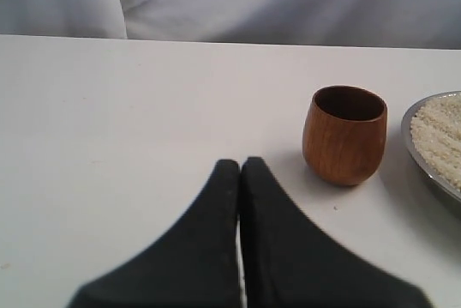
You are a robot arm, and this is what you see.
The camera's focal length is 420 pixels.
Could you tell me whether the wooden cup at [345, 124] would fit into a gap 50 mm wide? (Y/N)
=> N.
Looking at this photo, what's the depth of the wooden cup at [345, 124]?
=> Relative to the camera, the wooden cup at [345, 124] sits at a depth of 357 mm.
